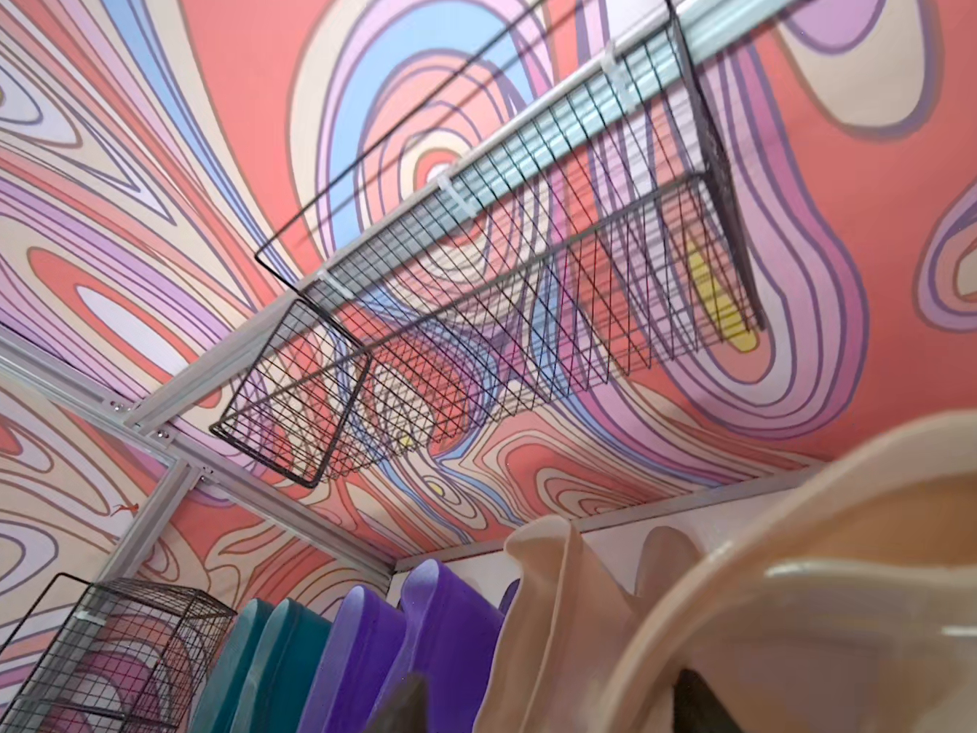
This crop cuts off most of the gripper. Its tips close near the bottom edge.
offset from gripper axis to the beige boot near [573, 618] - right 1.3 centimetres, then down 17.5 centimetres
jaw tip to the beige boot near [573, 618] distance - 25.2 centimetres
